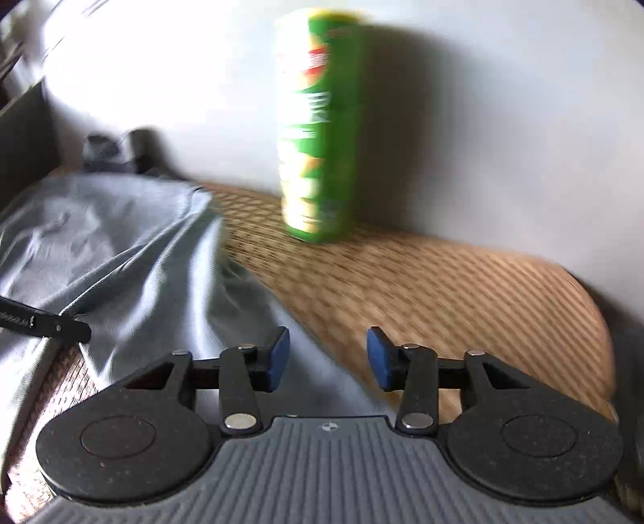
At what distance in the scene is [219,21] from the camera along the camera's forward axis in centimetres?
20.7

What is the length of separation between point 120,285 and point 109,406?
0.766 ft

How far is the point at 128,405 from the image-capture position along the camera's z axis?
0.053m

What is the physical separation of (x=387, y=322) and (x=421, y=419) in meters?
0.163

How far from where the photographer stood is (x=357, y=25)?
0.558 ft

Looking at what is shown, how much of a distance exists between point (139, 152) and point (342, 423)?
17.46 inches

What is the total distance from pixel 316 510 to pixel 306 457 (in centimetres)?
1.3

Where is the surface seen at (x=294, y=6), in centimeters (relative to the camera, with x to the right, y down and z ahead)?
(-2.4, -21.6, 18.3)

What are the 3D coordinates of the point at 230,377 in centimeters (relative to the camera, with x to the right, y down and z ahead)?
(-2.5, 3.1, 7.4)

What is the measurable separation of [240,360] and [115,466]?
0.052 meters

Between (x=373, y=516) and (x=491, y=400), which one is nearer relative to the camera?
(x=373, y=516)

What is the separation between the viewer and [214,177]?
1.172 ft

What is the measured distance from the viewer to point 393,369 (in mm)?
92

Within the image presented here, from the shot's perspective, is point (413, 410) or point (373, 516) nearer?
point (373, 516)

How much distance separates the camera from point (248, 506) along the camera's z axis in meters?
0.035

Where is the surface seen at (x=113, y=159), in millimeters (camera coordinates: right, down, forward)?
(-333, -163, 371)

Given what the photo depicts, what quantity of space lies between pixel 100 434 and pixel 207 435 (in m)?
0.024

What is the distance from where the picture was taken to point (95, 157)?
0.382 metres

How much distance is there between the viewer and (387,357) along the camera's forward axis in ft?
0.319

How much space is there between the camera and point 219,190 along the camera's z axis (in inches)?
13.64
